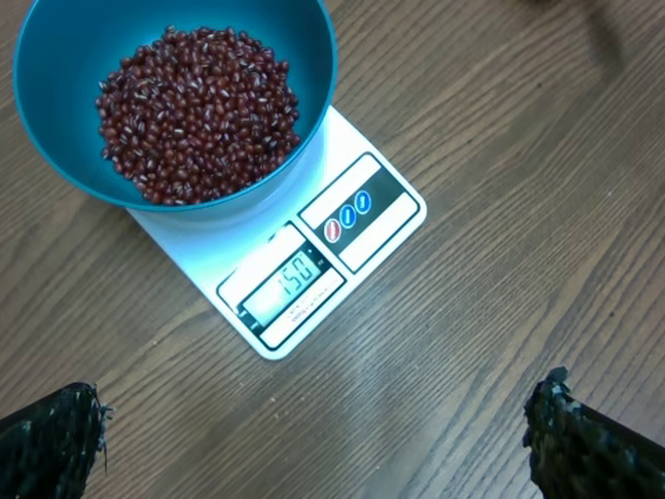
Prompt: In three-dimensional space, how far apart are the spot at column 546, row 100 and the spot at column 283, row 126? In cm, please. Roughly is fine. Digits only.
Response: 21

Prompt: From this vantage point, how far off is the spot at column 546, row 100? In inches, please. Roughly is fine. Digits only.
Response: 14

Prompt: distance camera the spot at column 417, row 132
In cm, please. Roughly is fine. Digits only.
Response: 34

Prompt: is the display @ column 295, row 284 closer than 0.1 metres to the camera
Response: no

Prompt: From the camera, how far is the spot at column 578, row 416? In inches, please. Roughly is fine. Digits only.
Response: 3

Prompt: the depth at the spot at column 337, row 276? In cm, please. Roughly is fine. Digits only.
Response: 30

